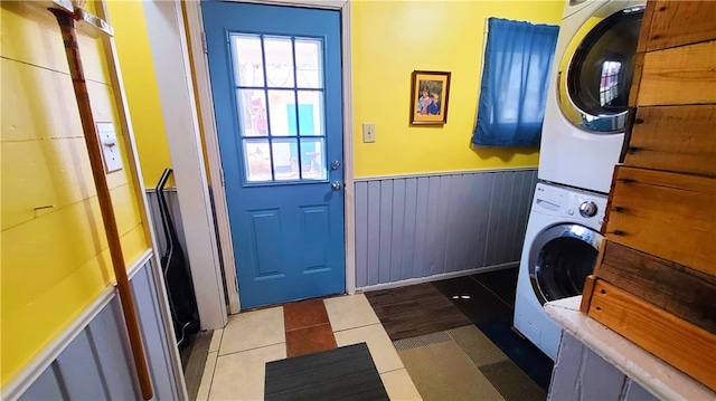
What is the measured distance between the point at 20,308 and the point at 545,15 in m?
2.96

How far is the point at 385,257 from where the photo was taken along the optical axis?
7.37ft

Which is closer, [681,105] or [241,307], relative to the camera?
[681,105]

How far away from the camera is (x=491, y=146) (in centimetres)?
225

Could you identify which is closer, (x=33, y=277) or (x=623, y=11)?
(x=33, y=277)

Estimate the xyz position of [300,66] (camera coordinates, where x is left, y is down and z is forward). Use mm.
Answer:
(350, -814, 1750)

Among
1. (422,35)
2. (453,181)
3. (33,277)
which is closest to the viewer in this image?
(33,277)

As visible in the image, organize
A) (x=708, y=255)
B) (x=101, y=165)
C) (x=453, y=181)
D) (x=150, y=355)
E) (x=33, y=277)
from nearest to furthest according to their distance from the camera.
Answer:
1. (x=708, y=255)
2. (x=33, y=277)
3. (x=101, y=165)
4. (x=150, y=355)
5. (x=453, y=181)

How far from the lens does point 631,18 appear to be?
1.08 metres

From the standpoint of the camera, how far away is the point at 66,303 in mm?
649

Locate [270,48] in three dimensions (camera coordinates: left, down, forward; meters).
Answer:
(0.51, -0.89, 1.69)

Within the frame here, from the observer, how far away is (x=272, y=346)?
1.72m

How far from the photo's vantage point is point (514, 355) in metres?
1.64

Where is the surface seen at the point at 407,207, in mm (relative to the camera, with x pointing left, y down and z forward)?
(-378, 51, 2189)

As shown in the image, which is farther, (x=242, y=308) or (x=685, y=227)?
(x=242, y=308)

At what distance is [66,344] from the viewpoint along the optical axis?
0.63 metres

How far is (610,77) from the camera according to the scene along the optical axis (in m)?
1.18

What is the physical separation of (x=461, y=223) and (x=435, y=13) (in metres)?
1.53

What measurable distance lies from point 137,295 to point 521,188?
2.62m

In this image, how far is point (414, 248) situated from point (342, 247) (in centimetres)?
59

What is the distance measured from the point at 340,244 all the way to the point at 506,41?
184cm

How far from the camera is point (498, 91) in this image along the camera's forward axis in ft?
6.86

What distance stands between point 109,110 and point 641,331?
1380mm
